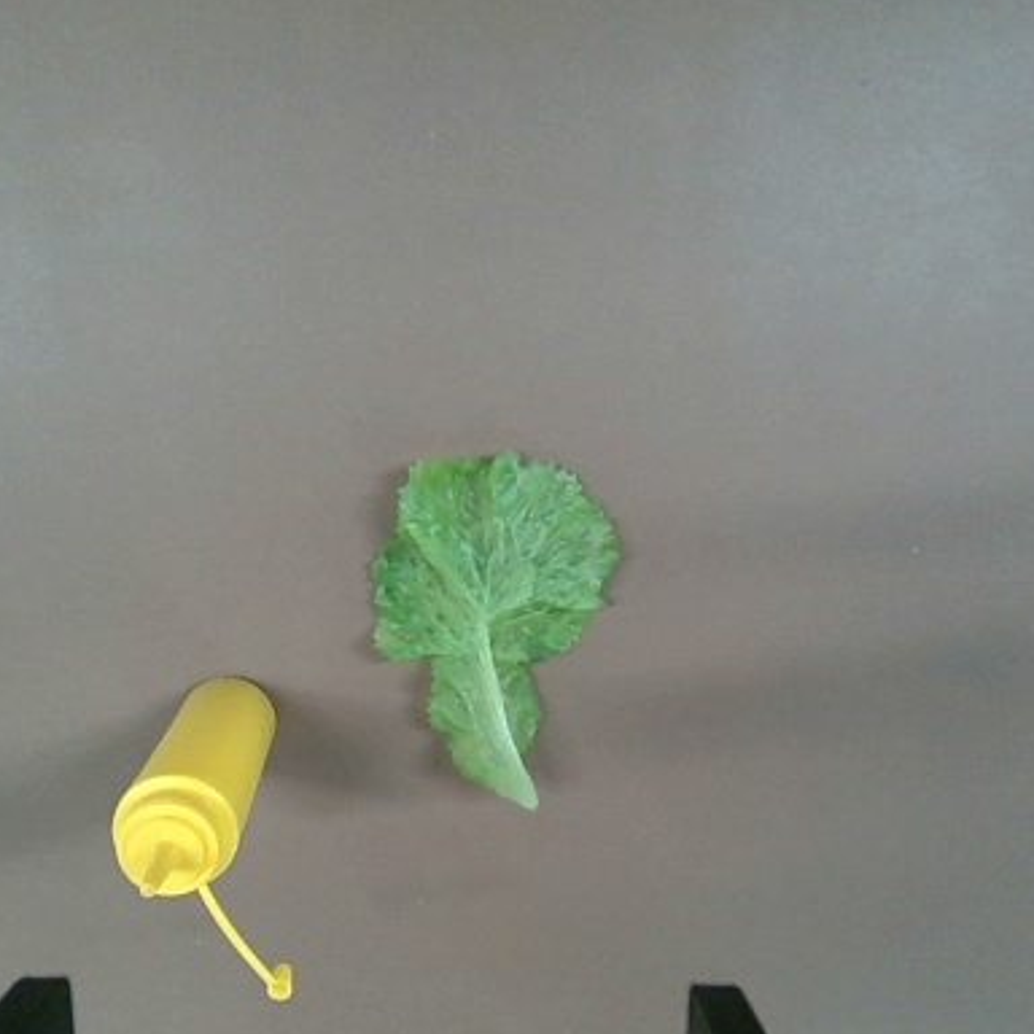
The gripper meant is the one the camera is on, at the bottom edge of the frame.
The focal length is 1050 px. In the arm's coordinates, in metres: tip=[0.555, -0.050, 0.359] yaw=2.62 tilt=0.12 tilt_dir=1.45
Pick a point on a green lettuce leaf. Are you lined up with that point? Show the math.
Green lettuce leaf: at (496, 558)
Where the gripper would land: (393, 585)
Offset right in the image ≈ 0.049 m
Offset up in the image ≈ 0.015 m
Image right, in the arm's axes = (cos(yaw), sin(yaw)) = (cos(2.62), sin(2.62)) = (-0.867, 0.498)
Image up, in the arm's axes = (-sin(yaw), cos(yaw)) = (-0.498, -0.867)
Move = offset right * image right + offset up * image up = 0.049 * (-0.867, 0.498) + 0.015 * (-0.498, -0.867) = (-0.050, 0.011) m
Target = tip + move = (0.555, -0.050) + (-0.050, 0.011) = (0.505, -0.039) m
Length of the move = sqrt((-0.050)^2 + 0.011^2) = 0.051 m
Lined up (within 0.02 m)? 0.051 >= 0.02, so no
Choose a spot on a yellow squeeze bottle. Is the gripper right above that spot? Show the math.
Yellow squeeze bottle: at (179, 814)
Where the gripper would land: (393, 585)
Offset right in the image ≈ -0.080 m
Offset up in the image ≈ -0.057 m
Image right, in the arm's axes = (cos(yaw), sin(yaw)) = (cos(2.62), sin(2.62)) = (-0.867, 0.498)
Image up, in the arm's axes = (-sin(yaw), cos(yaw)) = (-0.498, -0.867)
Move = offset right * image right + offset up * image up = -0.080 * (-0.867, 0.498) + (-0.057) * (-0.498, -0.867) = (0.098, 0.010) m
Target = tip + move = (0.555, -0.050) + (0.098, 0.010) = (0.653, -0.040) m
Length of the move = sqrt(0.098^2 + 0.010^2) = 0.099 m
Lined up (within 0.02 m)? 0.099 >= 0.02, so no
